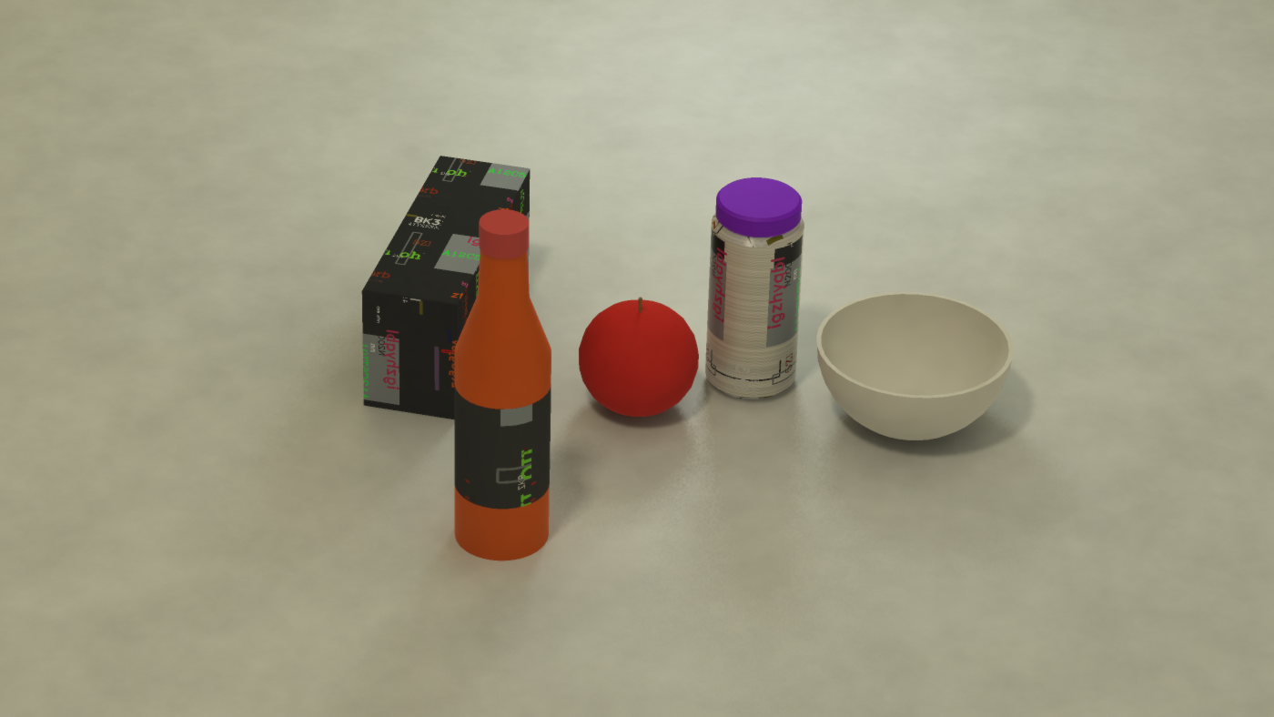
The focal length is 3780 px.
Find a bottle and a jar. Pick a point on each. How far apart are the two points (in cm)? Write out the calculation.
Bottle: pixel (502, 403), depth ≈ 232.3 cm
Jar: pixel (754, 288), depth ≈ 249.6 cm
Difference across the image ≈ 17.6 cm
Depth difference = 249.6 − 232.3 = 17.3 cm
Total distance = √(difference across the image² + depth difference²) = √(17.6² + 17.3²) = 24.7 cm
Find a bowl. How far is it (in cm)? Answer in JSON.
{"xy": [913, 362], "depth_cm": 256.9}
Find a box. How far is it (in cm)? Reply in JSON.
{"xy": [431, 285], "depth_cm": 248.9}
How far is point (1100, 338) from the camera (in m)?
2.63
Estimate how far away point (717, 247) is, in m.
2.50
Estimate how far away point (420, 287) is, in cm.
248.7
